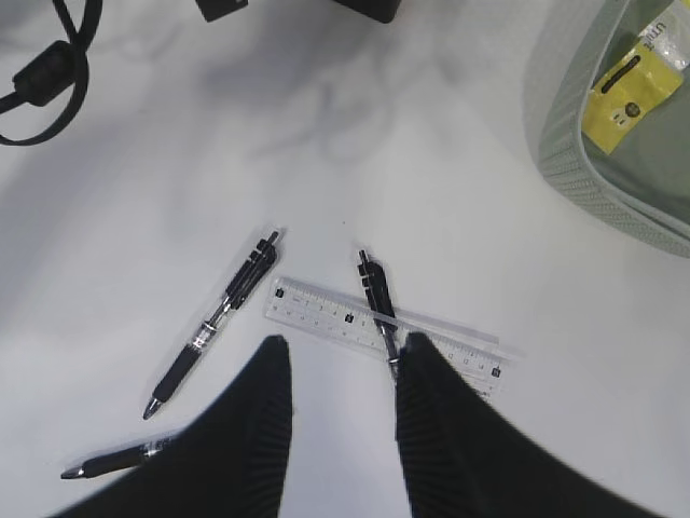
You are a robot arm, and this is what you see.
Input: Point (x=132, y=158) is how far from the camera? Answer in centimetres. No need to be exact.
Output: 36 cm
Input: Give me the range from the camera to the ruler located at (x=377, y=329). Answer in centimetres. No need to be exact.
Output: 36 cm
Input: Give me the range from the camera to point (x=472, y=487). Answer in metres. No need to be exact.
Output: 0.07 m
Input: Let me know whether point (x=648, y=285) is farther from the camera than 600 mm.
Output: no
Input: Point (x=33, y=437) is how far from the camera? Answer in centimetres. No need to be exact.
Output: 35 cm
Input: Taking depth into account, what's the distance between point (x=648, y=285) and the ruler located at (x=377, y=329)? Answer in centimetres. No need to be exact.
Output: 19 cm
